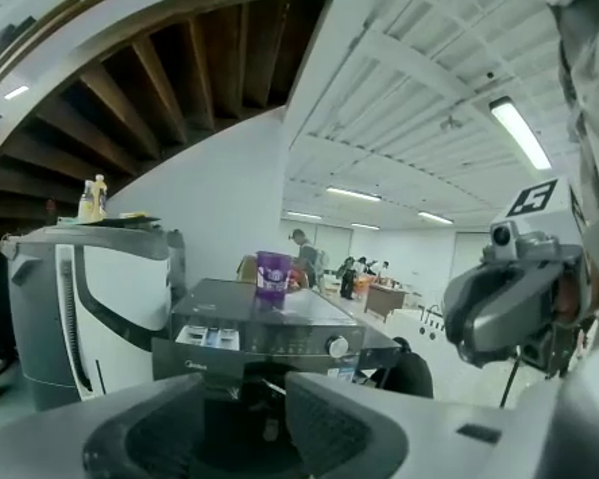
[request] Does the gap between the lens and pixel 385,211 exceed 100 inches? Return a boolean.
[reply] True
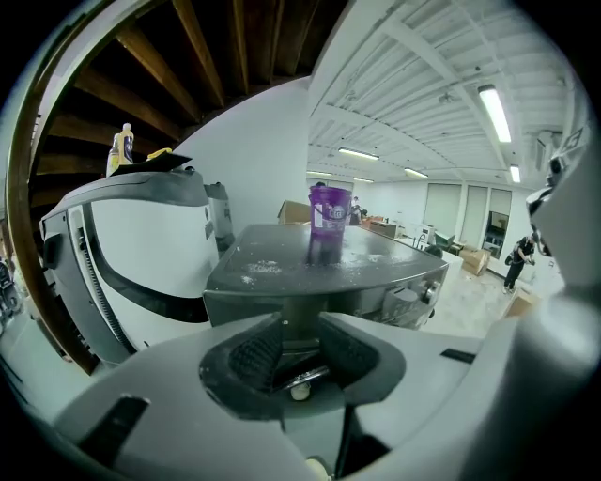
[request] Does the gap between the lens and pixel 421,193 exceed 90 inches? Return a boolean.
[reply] True
